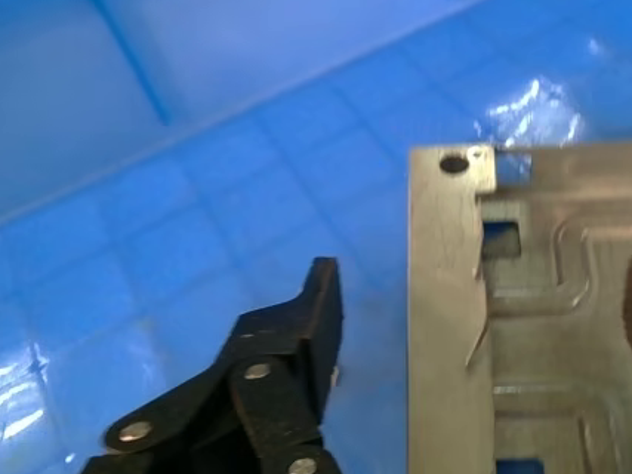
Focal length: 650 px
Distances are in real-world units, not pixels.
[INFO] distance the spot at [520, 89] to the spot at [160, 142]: 19 cm
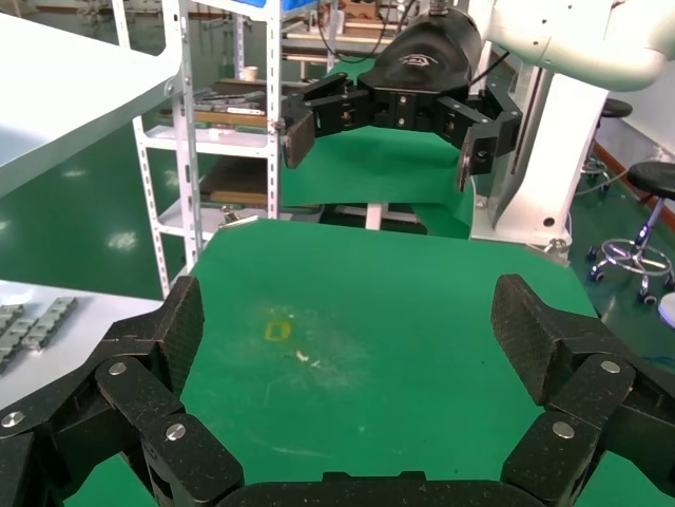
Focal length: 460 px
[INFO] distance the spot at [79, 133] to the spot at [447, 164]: 94 cm
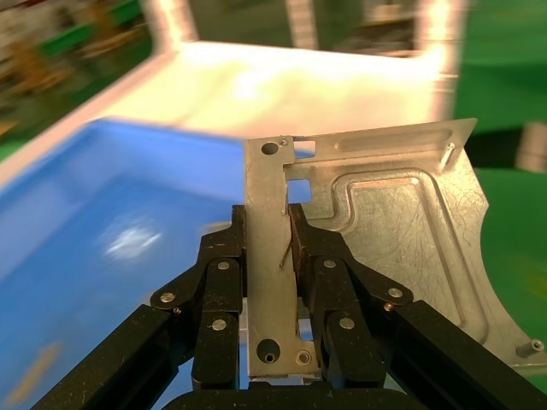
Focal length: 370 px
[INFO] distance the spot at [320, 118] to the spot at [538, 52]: 82 cm
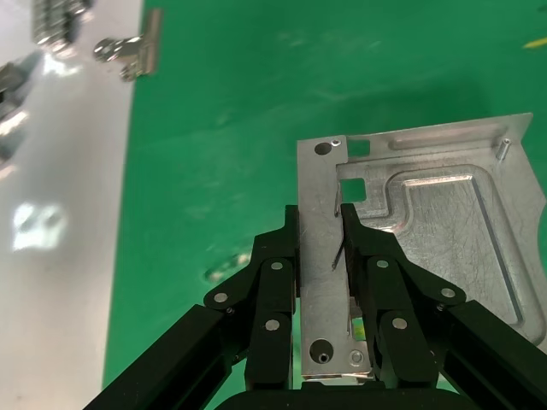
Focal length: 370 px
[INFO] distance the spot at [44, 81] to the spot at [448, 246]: 55 cm
